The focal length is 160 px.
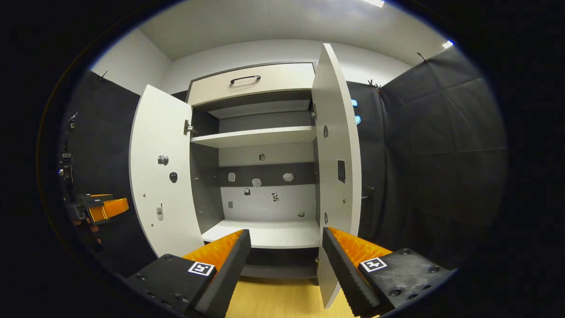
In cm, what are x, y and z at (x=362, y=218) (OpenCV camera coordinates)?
(56.5, 47.5, 89.1)

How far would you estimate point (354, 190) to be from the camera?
198mm

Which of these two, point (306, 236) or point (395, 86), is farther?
point (395, 86)

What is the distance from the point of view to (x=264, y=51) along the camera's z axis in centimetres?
108.8

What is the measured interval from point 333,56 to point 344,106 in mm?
132

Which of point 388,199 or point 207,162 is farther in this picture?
point 388,199

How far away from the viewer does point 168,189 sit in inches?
13.30

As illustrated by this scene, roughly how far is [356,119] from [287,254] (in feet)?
3.528

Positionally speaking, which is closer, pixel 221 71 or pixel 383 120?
pixel 221 71

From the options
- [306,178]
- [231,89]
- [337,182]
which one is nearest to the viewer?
[337,182]

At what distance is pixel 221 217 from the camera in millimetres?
714

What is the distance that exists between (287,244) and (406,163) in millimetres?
903

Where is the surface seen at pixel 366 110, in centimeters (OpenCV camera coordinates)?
(65.1, -42.8, 99.2)

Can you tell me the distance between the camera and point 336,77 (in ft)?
0.701

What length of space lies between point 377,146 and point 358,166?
0.963 m

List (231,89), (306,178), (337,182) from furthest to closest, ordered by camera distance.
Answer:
(306,178)
(231,89)
(337,182)

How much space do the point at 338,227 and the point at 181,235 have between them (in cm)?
45.5

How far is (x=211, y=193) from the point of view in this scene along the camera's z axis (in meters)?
0.653

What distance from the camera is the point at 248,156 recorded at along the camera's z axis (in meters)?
0.776

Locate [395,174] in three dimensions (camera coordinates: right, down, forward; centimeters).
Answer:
(79.2, 11.9, 84.8)

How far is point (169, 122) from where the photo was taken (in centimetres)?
35.4

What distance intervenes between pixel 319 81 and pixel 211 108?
444 millimetres

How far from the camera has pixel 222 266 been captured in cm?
7.1
